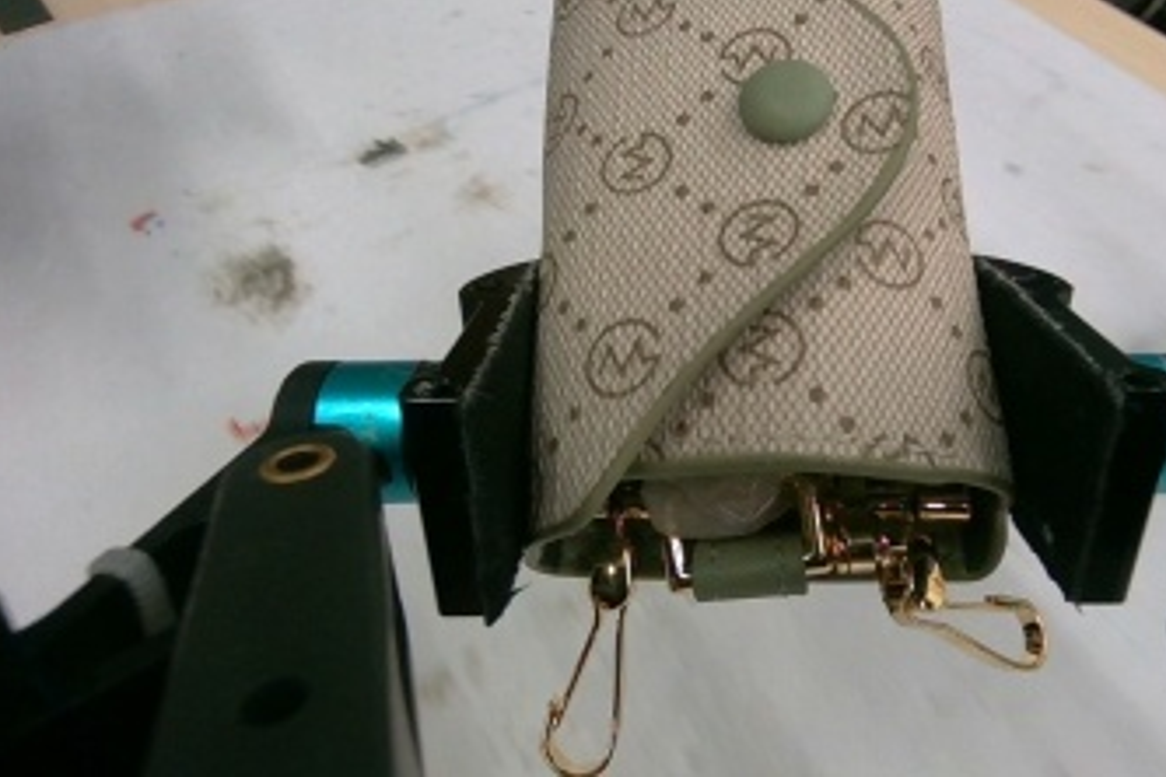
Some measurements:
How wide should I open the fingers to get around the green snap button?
Probably around 1.1 cm.

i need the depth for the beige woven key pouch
I'd estimate 8.5 cm.

